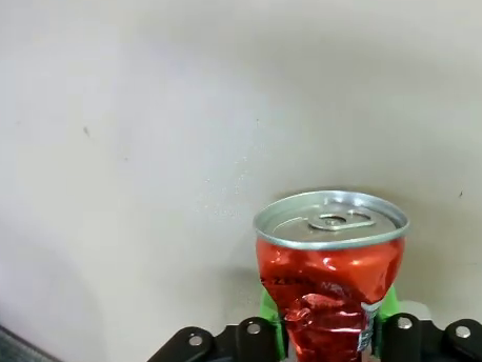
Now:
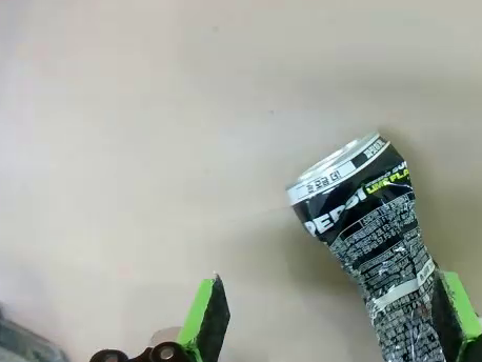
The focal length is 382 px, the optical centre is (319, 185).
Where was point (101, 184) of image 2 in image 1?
[272, 170]
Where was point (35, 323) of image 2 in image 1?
[50, 343]
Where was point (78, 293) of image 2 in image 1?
[160, 322]
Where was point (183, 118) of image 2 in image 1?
[450, 115]
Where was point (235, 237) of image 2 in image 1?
[462, 282]
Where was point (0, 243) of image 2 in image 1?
[2, 212]
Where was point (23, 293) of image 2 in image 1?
[36, 298]
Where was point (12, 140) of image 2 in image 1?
[73, 43]
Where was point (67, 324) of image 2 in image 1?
[121, 358]
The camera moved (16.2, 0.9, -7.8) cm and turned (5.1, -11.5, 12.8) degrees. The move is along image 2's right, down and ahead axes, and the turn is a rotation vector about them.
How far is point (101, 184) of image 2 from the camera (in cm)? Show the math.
In image 1: (272, 170)
Lens distortion: too large to triangulate
Depth ≈ 23.3 cm
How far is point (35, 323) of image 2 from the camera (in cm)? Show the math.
In image 1: (50, 343)
Lens distortion: too large to triangulate
Depth ≈ 25.9 cm
